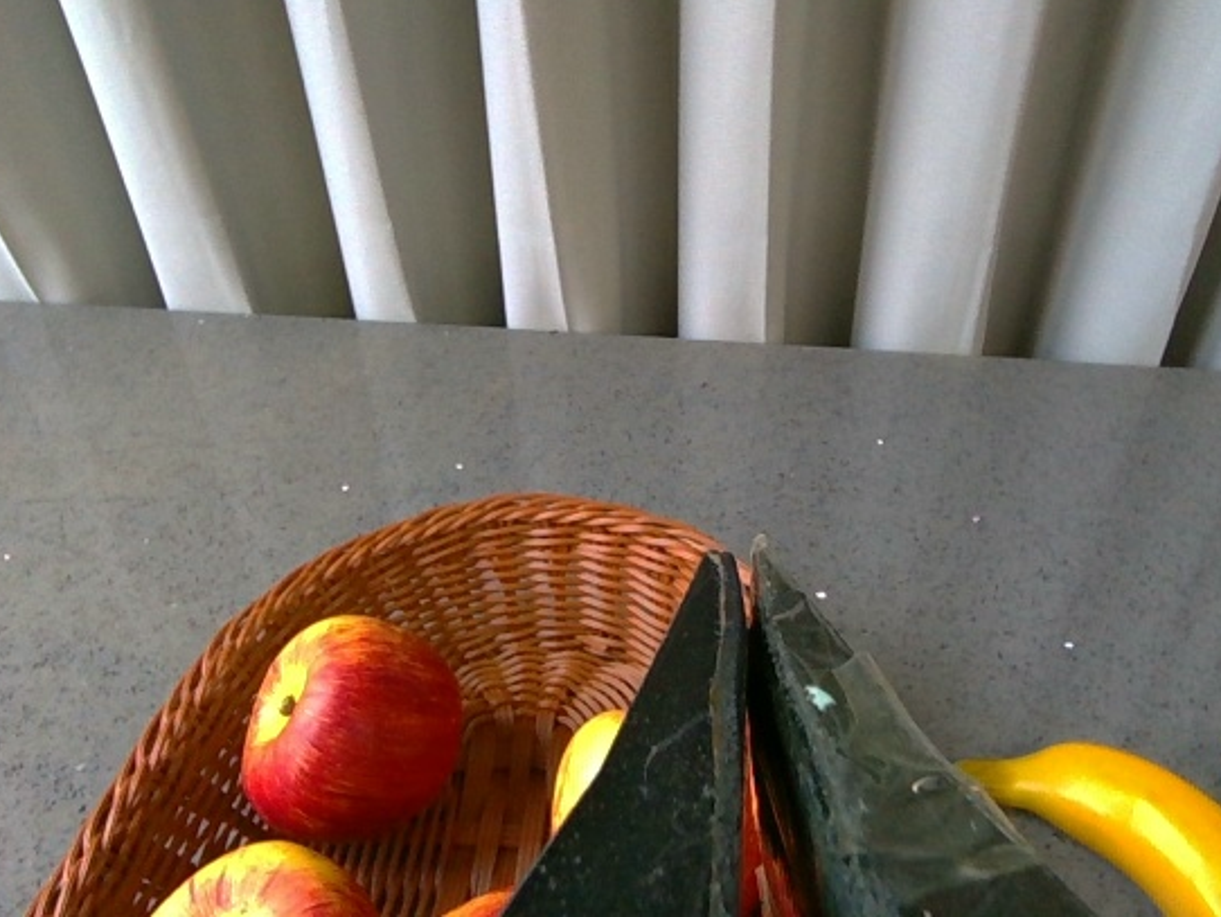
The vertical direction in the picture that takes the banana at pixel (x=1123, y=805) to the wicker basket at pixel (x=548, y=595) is up.
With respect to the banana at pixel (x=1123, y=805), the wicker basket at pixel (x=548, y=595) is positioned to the left in the frame.
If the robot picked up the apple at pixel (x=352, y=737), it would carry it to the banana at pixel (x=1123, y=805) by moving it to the right in the frame.
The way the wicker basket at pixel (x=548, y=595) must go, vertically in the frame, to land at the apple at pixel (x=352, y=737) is down.
